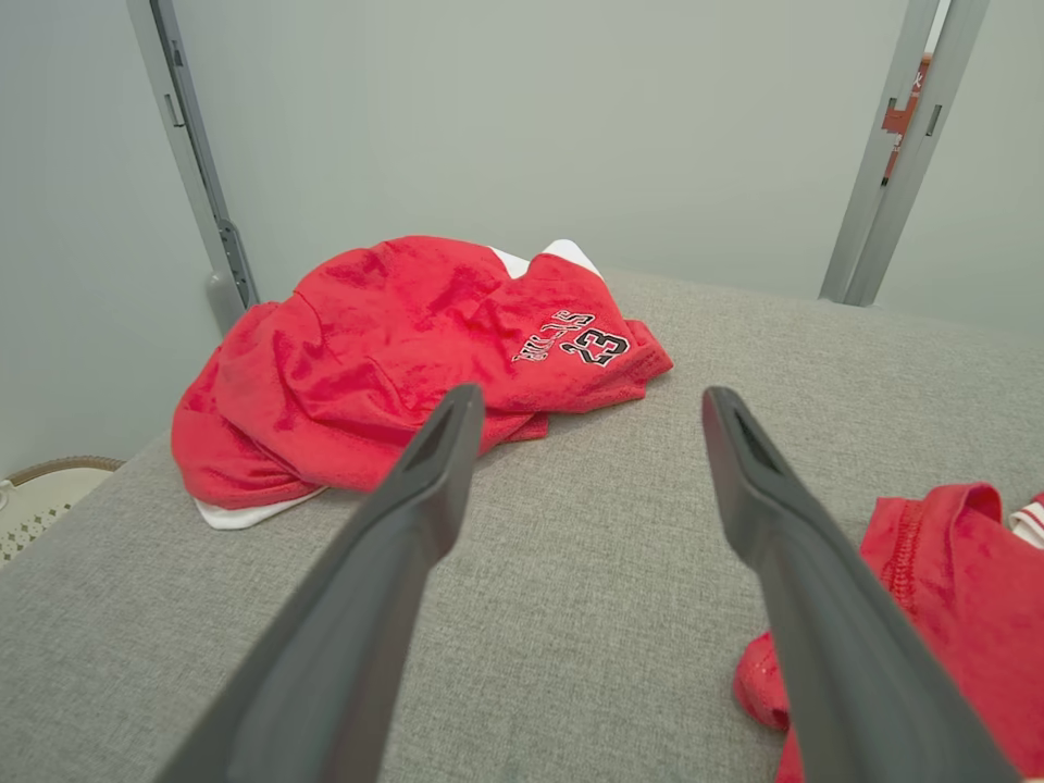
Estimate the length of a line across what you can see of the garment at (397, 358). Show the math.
True span ≈ 24.3 cm
Edges: (171, 428), (609, 293)
Apparent span = √((609 - 171)² + (428 - 293)²) = 458 px
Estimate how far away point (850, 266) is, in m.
0.708
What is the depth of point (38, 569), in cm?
21.8
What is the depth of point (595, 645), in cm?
19.0
